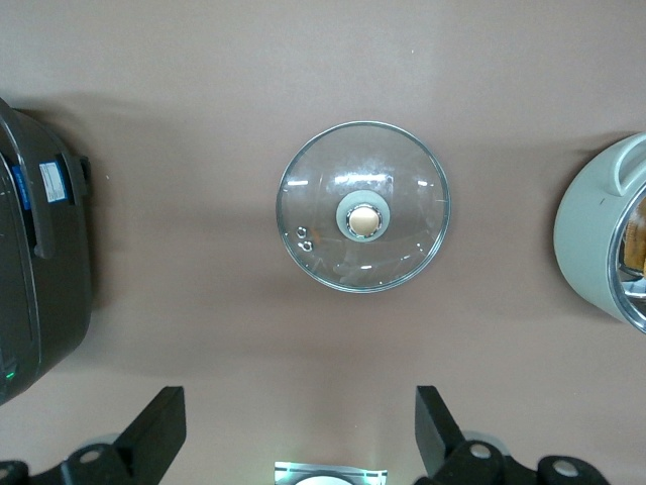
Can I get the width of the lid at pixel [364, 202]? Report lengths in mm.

~238 millimeters.

